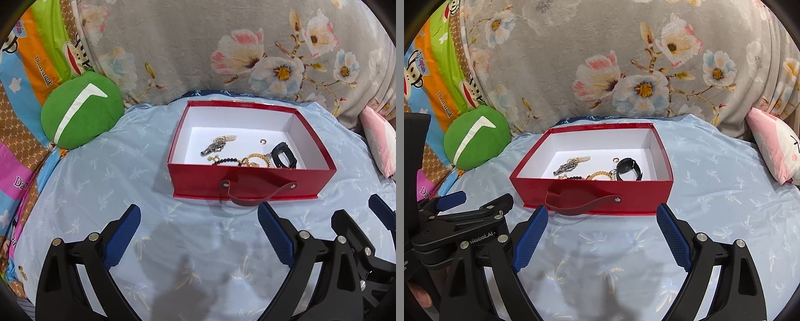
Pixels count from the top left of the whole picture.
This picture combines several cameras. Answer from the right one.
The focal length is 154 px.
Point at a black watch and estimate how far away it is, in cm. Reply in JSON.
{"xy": [628, 169], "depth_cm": 39.5}
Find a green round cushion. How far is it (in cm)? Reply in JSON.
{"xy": [476, 138], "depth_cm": 51.0}
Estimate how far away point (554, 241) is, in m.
0.26
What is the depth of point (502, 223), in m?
0.09
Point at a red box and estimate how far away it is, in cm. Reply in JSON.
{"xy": [592, 192], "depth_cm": 27.2}
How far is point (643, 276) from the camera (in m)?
0.19
